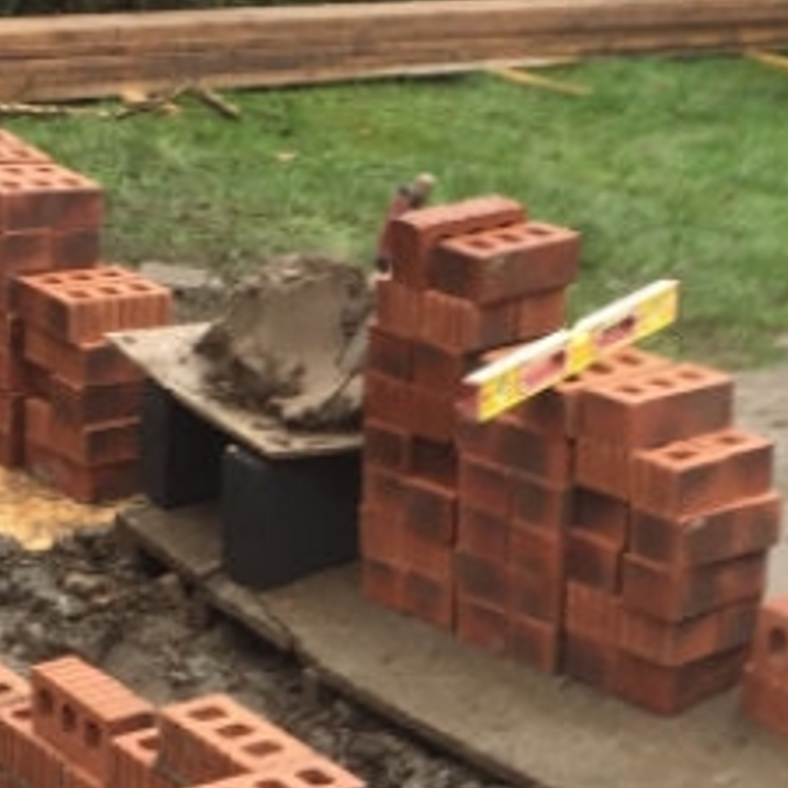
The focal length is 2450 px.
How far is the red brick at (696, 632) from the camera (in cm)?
513.7
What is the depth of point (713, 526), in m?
5.05
